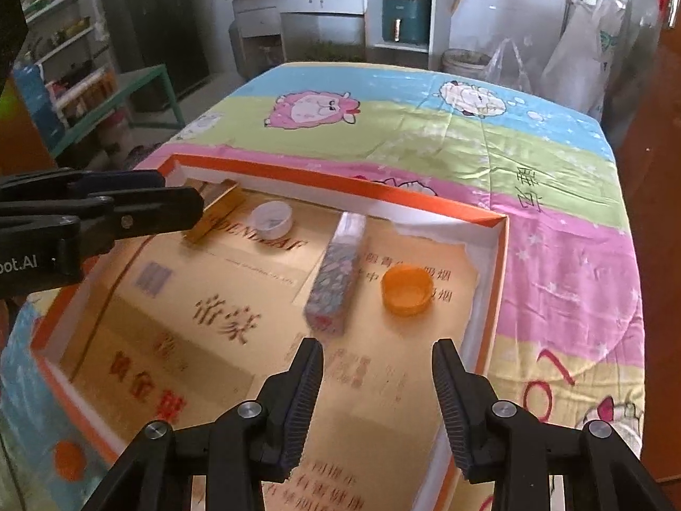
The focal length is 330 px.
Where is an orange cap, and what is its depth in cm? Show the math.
Location: (405, 285)
Edge pixels: (381, 290), (432, 290)
Apparent size = 432 - 381 = 51 px
Real size: about 3.0 cm
Depth = focal length * real size / apparent size = 330 * 3.0 / 51 = 19.4 cm
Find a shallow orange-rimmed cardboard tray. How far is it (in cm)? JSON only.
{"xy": [425, 216], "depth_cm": 21.5}
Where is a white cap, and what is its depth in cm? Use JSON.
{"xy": [269, 218], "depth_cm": 22.6}
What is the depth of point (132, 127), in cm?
155.2
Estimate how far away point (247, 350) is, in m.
0.172
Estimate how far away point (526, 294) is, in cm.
19.8
